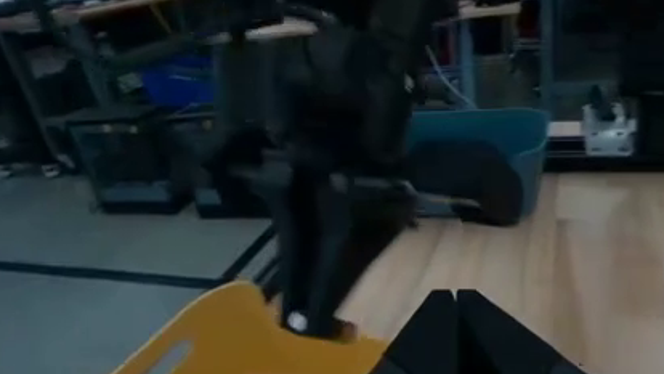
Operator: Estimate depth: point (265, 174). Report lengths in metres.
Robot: Approx. 0.27 metres.
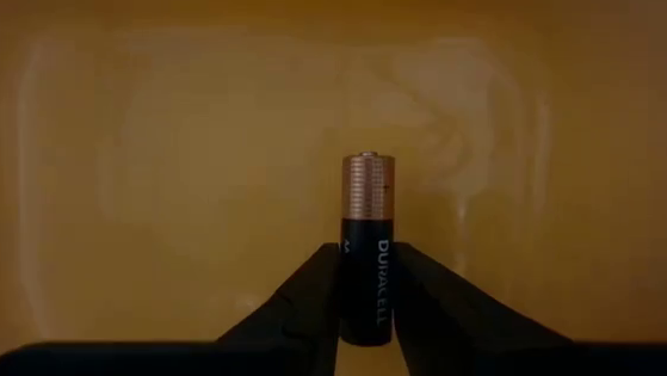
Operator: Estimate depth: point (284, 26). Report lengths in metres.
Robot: Approx. 0.12 metres.
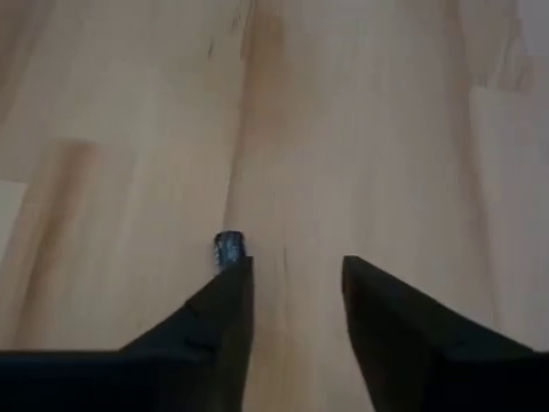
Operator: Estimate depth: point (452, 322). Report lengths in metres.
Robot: Approx. 0.07 metres.
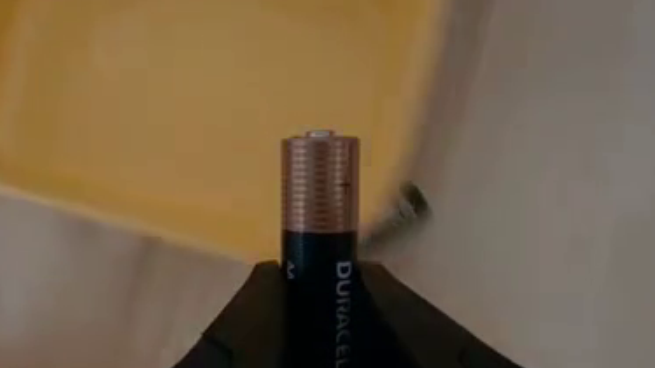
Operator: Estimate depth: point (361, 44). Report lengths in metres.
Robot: Approx. 0.25 metres.
